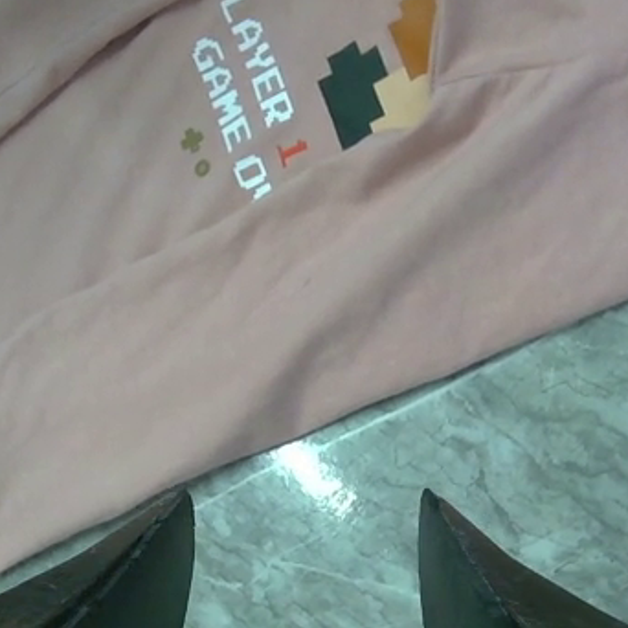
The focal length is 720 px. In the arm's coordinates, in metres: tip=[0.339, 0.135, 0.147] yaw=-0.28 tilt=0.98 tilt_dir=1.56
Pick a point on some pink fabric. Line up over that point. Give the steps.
Pink fabric: at (43, 280)
Going straight down, the gripper lands at: (450, 489)
Gap right in the image ≈ -0.198 m
Gap up in the image ≈ 0.099 m
Image right, in the arm's axes = (cos(yaw), sin(yaw)) = (cos(-0.28), sin(-0.28)) = (0.961, -0.276)
Image up, in the arm's axes = (-sin(yaw), cos(yaw)) = (0.276, 0.961)
Move = gap right * image right + gap up * image up = -0.198 * (0.961, -0.276) + 0.099 * (0.276, 0.961) = (-0.163, 0.150) m
New position = tip + move = (0.339, 0.135) + (-0.163, 0.150) = (0.176, 0.285) m
Distance to move = sqrt((-0.163)^2 + 0.150^2) = 0.222 m
Already lined up (within 0.02 m)? 0.222 >= 0.02, so no
